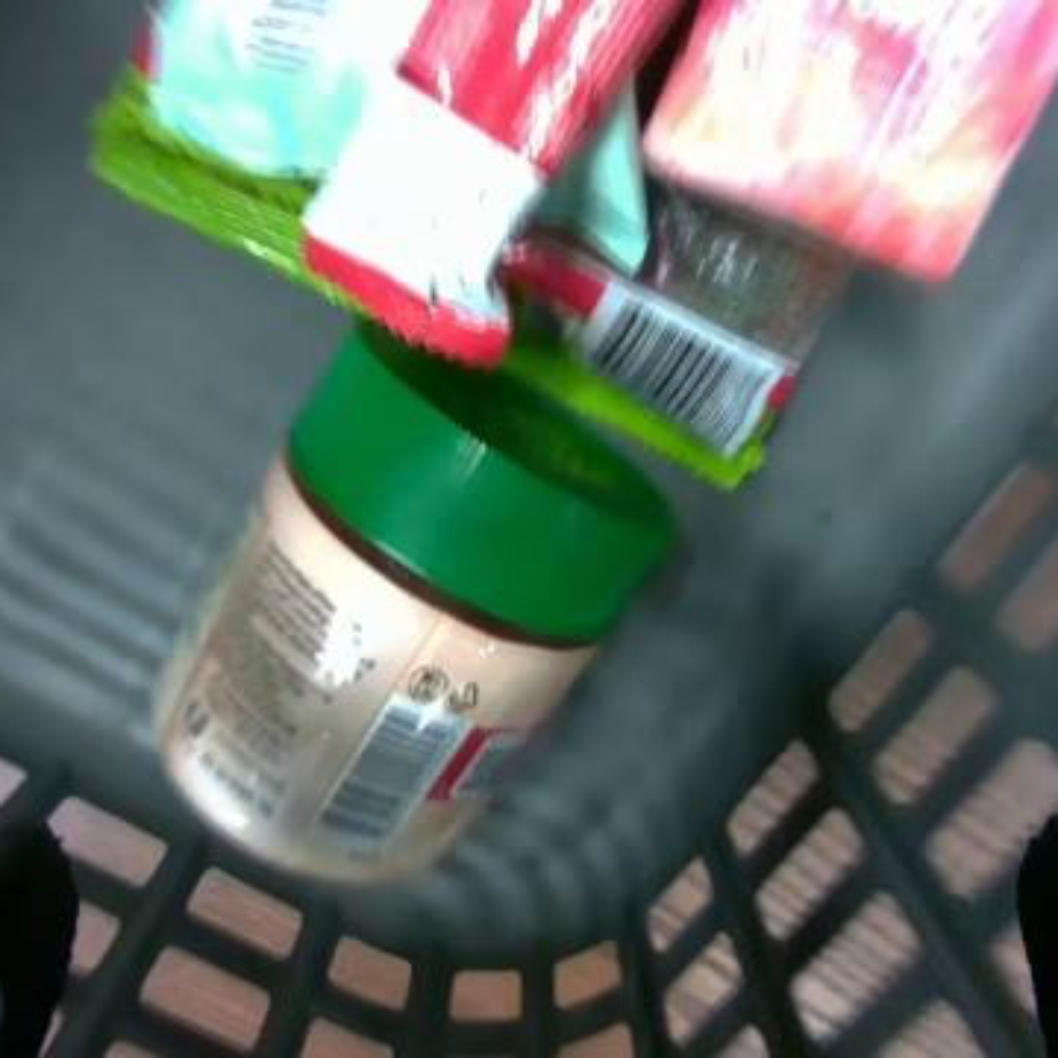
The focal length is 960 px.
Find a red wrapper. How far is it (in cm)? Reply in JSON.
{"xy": [501, 92], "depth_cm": 12.3}
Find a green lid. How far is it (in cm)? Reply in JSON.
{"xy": [442, 456], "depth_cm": 14.0}
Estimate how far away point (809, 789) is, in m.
0.194
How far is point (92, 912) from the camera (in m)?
0.196
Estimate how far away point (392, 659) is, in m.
0.146
